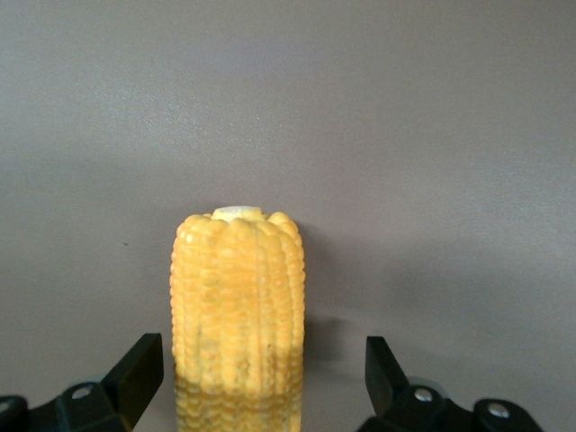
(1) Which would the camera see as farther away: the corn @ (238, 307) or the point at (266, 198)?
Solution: point at (266, 198)
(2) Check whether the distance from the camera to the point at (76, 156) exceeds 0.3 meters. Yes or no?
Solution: No.
